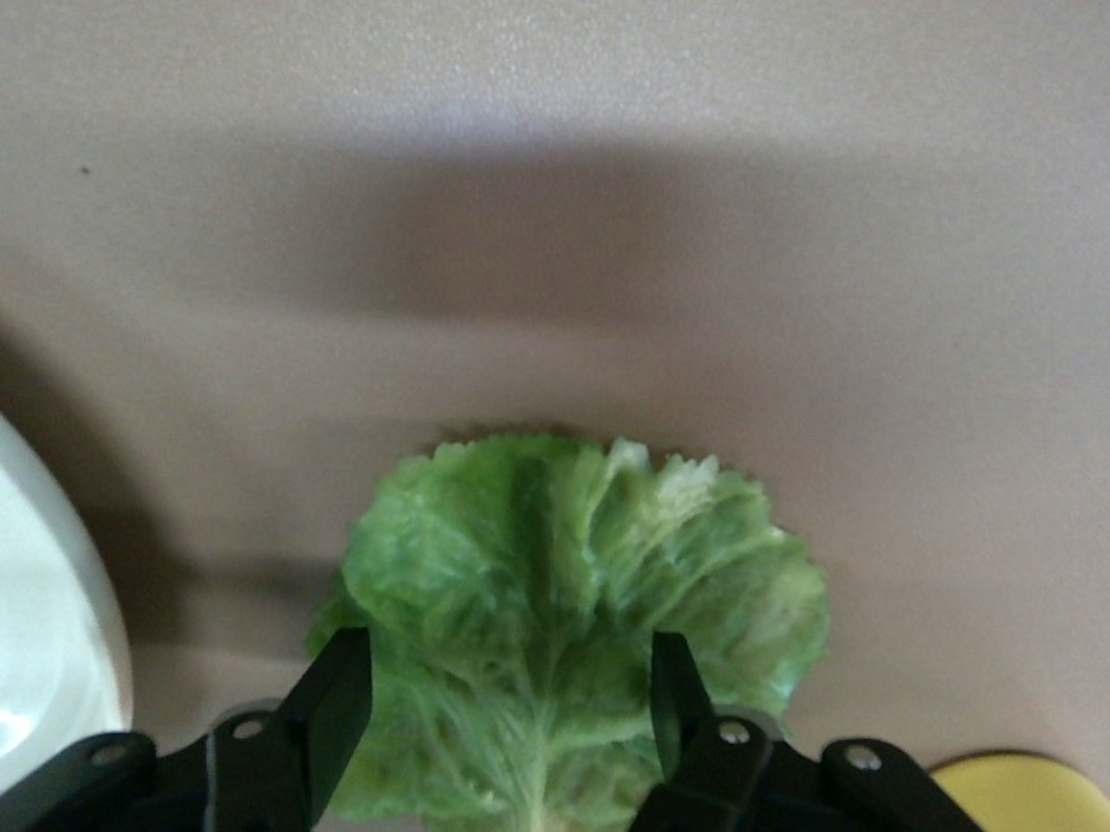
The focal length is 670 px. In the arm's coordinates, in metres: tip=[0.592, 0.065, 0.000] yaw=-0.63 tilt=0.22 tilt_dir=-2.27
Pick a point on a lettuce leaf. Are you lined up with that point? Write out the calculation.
Lettuce leaf: pixel (571, 623)
Where the gripper would land: (515, 663)
Offset right in the picture ≈ 0.014 m
Offset up in the picture ≈ 0.018 m
Picture right, in the arm's axes = (cos(yaw), sin(yaw)) = (cos(-0.63), sin(-0.63)) = (0.808, -0.589)
Picture up, in the arm's axes = (-sin(yaw), cos(yaw)) = (0.589, 0.808)
Move = offset right * picture right + offset up * picture up = 0.014 * (0.808, -0.589) + 0.018 * (0.589, 0.808) = (0.022, 0.006) m
New position = tip + move = (0.592, 0.065) + (0.022, 0.006) = (0.614, 0.071) m
Length of the move = sqrt(0.022^2 + 0.006^2) = 0.023 m
Lined up (within 0.02 m)? 0.023 >= 0.02, so no
